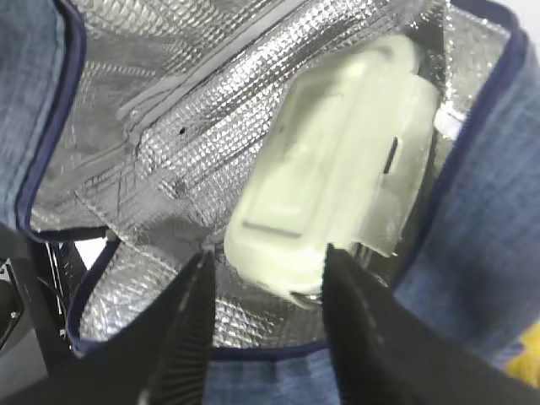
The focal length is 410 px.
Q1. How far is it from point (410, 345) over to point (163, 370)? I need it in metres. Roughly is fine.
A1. 0.04 metres

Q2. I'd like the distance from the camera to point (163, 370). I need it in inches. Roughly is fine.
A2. 3 inches

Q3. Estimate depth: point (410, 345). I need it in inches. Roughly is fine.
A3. 3 inches

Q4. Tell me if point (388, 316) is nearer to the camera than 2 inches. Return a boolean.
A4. false

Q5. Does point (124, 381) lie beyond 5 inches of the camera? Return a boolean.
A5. false

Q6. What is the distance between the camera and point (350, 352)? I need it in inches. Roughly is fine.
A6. 4 inches

